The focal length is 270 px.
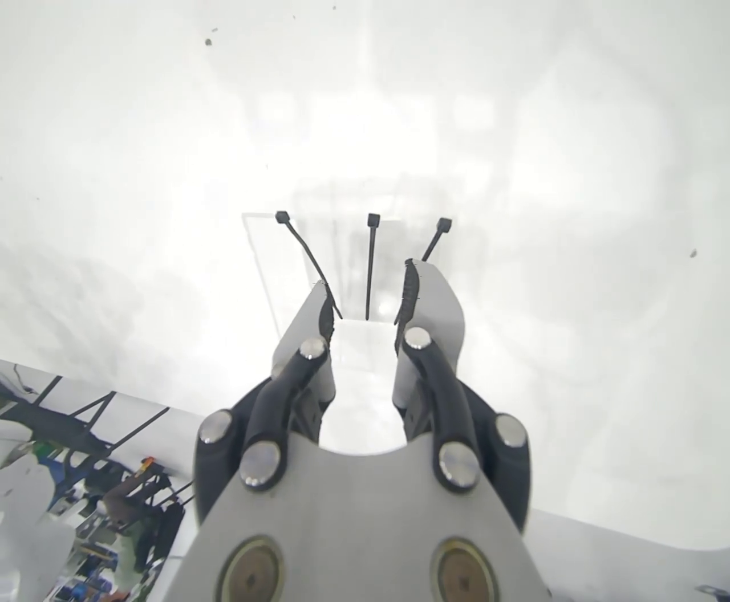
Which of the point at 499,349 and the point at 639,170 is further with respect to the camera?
the point at 499,349

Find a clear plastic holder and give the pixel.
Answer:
[259,250]

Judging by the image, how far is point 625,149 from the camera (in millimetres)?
105

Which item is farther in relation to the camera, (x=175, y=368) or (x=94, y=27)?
(x=175, y=368)

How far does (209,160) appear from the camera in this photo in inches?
5.72

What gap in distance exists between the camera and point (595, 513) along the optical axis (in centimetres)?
25.7

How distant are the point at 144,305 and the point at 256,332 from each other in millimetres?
115

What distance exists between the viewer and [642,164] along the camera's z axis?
0.351 feet

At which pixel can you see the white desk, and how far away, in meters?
(142, 142), 0.147 meters

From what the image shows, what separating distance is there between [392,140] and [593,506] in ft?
1.234

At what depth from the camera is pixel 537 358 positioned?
6.72 inches

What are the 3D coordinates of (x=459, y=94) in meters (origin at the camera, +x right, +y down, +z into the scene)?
(0.038, -0.081, 0.107)

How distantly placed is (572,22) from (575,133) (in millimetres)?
36

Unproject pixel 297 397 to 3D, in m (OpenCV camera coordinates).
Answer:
(-0.019, 0.028, 0.067)

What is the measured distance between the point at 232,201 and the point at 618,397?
0.929ft

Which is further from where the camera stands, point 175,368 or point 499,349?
point 175,368

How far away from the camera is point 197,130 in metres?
0.137

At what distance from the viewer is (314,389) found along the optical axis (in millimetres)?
72

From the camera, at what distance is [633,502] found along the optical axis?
0.764 feet
